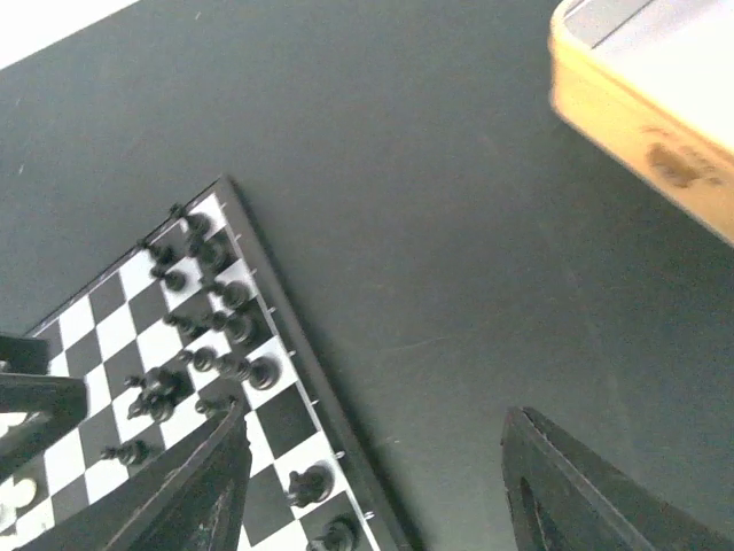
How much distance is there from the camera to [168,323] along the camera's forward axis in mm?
285

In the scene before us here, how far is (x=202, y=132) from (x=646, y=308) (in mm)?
349

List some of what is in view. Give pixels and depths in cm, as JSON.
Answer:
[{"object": "board", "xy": [172, 344], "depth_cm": 29.6}]

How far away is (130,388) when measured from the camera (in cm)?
29.7

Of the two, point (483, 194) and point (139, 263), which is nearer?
point (483, 194)

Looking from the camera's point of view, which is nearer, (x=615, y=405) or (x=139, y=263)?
(x=615, y=405)

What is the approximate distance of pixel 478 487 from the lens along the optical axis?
0.217m

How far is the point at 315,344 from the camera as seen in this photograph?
275 millimetres

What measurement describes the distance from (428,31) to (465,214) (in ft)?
0.505

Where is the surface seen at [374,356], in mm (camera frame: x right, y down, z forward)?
(7, 46, 259)

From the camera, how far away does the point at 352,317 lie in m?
0.272

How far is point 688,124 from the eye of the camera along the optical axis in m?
0.184

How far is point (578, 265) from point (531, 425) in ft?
0.587

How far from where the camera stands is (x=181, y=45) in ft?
1.440

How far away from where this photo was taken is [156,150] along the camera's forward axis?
0.397m

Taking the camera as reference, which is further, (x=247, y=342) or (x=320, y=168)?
(x=320, y=168)

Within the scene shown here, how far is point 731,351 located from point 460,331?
0.121 metres

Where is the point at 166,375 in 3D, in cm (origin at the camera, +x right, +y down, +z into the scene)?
(-12.2, 6.2, 27.8)
